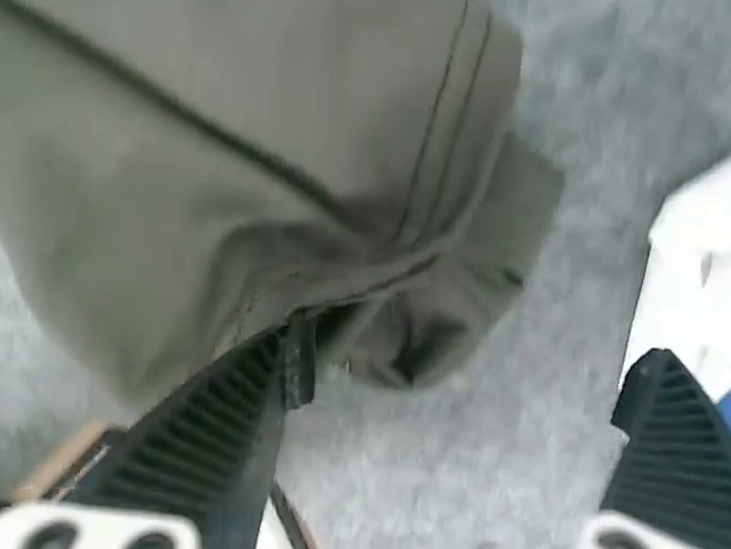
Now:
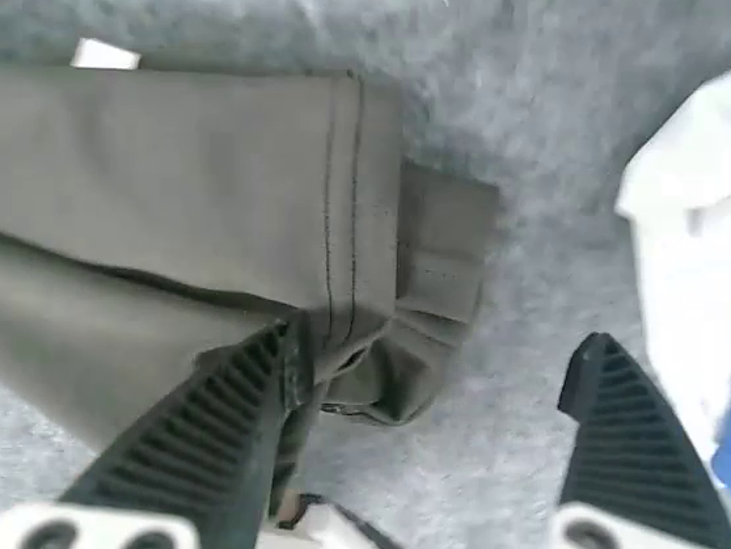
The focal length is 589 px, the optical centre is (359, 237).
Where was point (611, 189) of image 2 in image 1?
[641, 217]
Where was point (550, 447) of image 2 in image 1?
[498, 461]
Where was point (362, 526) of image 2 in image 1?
[285, 503]
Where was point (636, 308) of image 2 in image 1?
[622, 339]
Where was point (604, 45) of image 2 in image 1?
[681, 80]
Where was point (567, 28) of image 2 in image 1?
[656, 53]
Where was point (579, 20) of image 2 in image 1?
[668, 50]
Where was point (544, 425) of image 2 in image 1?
[501, 436]
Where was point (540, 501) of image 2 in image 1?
[469, 515]
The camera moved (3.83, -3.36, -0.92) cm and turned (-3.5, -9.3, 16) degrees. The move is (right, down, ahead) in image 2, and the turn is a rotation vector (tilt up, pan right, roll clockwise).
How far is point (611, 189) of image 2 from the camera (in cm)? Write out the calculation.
Same point in image 1: (641, 217)
Lens distortion: small
Without the rotation = (641, 217) rotated by (3.5, 9.3, -16) degrees = (747, 78)
Disparity in x = 747 - 611 = 136 px
Pixels from centre = 747 - 359 = 388 px
Depth = (focal length * move right - pixels from centre * move ahead) / disparity = (589 * 3.83 - 388 * (-0.92)) / 136 = (2255.87 - (-356.96)) / 136 = 2612.83 / 136 = 19.2 cm
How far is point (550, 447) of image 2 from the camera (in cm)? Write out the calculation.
Same point in image 1: (498, 461)
Lens distortion: small
Without the rotation = (498, 461) rotated by (3.5, 9.3, -16) degrees = (654, 371)
Disparity in x = 654 - 550 = 104 px
Pixels from centre = 654 - 359 = 295 px
Depth = (focal length * move right - pixels from centre * move ahead) / disparity = (589 * 3.83 - 295 * (-0.92)) / 104 = (2255.87 - (-271.4)) / 104 = 2527.27 / 104 = 24.3 cm
